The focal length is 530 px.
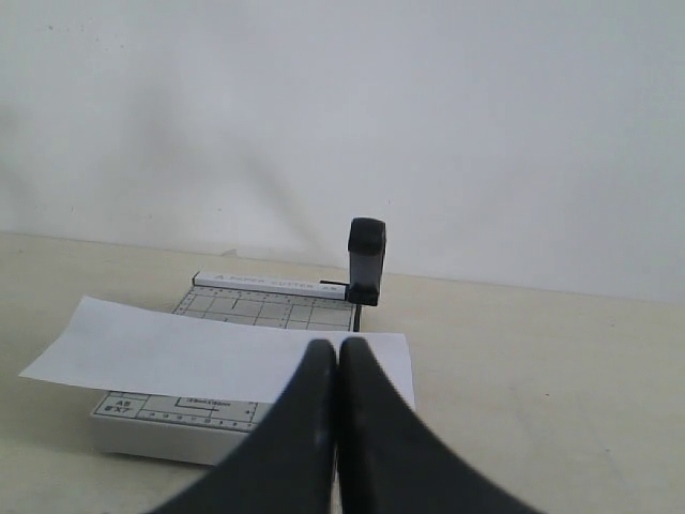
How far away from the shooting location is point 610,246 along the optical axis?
0.648 meters

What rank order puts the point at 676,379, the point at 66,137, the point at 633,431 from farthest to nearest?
the point at 66,137 > the point at 676,379 > the point at 633,431

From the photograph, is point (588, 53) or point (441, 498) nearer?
point (441, 498)

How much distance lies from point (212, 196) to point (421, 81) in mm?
299

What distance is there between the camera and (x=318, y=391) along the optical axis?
9.1 centimetres

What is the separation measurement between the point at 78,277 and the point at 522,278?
551 millimetres

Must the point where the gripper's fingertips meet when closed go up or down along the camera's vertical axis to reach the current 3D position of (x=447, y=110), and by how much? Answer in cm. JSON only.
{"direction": "up", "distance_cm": 17.3}

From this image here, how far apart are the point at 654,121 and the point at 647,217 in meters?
0.115

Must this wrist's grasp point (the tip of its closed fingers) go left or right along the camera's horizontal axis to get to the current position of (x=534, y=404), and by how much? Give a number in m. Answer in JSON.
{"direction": "right", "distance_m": 0.173}

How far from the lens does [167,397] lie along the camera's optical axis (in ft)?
1.309

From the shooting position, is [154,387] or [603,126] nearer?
[154,387]

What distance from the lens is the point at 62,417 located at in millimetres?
425

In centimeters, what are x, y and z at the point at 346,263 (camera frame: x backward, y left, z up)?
(-70.2, -0.7, -4.0)

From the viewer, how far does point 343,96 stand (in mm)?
614

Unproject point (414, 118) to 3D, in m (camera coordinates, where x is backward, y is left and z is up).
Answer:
(-0.614, -0.086, 0.134)

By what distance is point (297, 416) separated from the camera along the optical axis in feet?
0.274

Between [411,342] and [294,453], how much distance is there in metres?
0.494

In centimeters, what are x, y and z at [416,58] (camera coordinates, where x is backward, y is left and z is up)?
(-58.8, -8.4, 19.4)

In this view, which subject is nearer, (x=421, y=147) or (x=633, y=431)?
(x=633, y=431)

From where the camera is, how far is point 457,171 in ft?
2.079

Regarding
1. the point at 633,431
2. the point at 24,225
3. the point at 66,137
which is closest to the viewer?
the point at 633,431

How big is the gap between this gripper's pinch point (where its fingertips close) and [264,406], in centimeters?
29.9

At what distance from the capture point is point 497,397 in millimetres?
478

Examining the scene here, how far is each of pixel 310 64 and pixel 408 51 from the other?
0.363ft

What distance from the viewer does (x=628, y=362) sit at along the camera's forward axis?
0.542 meters

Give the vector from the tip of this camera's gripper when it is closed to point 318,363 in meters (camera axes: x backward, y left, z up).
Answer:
(0.018, 0.004, 0.007)

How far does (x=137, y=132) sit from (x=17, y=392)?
33.9cm
